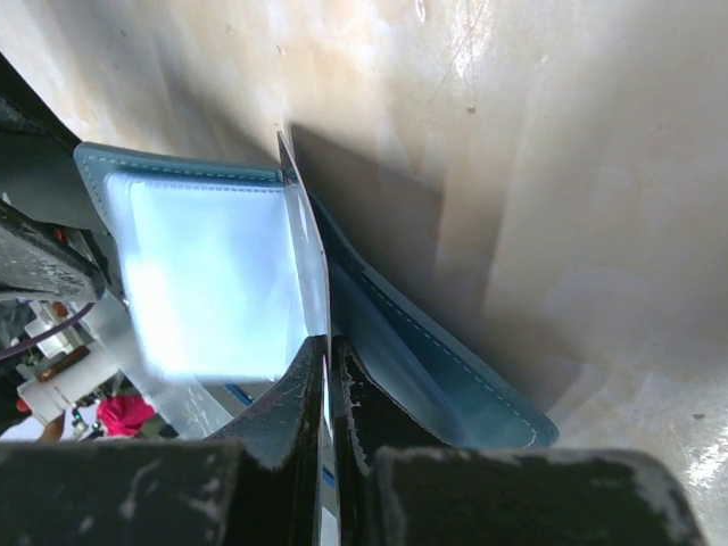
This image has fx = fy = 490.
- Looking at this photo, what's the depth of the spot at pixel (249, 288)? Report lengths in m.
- 0.159 metres.
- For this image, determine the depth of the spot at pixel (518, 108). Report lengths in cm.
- 8.3 centimetres.
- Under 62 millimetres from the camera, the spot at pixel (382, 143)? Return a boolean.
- False
